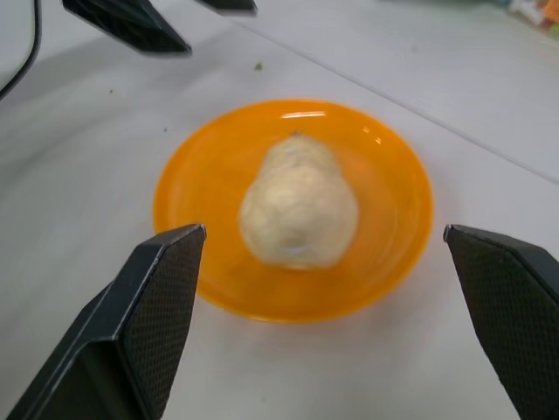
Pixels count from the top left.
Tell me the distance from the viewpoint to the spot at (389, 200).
Approximately 0.253 m.
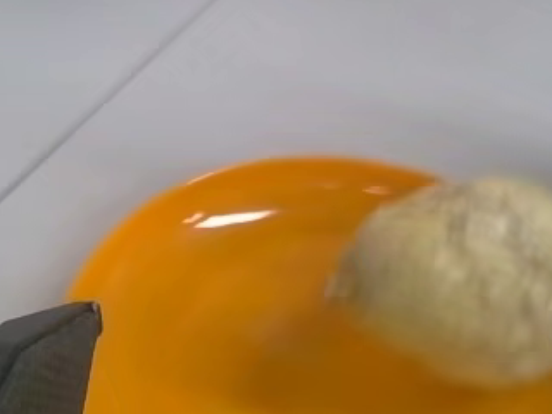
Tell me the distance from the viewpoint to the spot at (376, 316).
Approximately 0.187 m.
